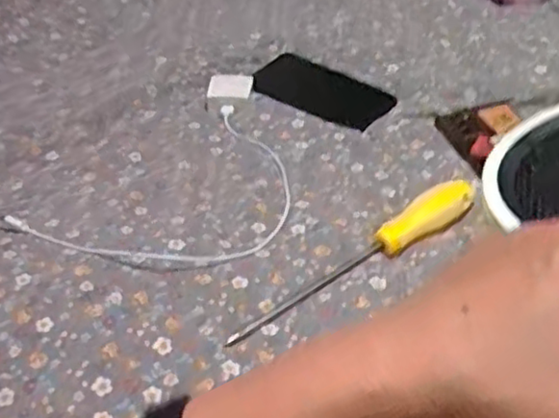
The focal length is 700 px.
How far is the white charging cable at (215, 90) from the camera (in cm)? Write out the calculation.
Opposite edges: (16, 231), (250, 76)
Real size ≈ 25.0 cm
Size in the image = sqrt((250 - 16)^2 + (231 - 76)^2) = 281 px
Depth = focal length * real size / size in the image = 700 * 25.0 / 281 = 62.3 cm
